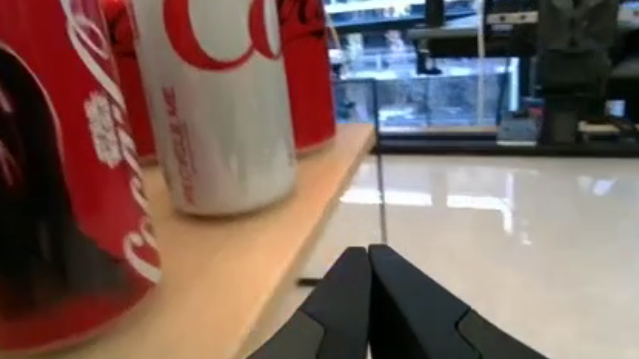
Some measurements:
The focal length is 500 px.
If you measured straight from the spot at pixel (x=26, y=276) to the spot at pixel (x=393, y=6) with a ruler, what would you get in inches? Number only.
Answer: 139.4
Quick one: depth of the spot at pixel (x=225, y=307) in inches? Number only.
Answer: 6.3
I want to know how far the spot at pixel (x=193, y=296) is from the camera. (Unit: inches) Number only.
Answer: 6.7
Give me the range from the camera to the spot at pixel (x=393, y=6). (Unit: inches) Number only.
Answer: 134.4
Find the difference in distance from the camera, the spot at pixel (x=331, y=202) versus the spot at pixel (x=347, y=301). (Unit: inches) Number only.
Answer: 6.5
